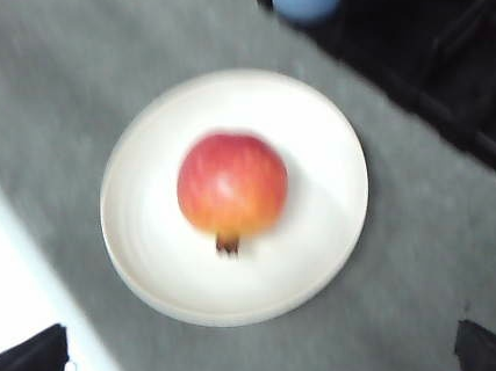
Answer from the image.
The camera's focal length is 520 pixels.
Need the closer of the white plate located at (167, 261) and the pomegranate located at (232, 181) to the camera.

the pomegranate

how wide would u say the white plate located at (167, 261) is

It's about 19.9 centimetres across.

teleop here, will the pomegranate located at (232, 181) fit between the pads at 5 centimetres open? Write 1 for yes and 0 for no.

0

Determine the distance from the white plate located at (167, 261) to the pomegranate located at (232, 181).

That's roughly 9.2 centimetres.

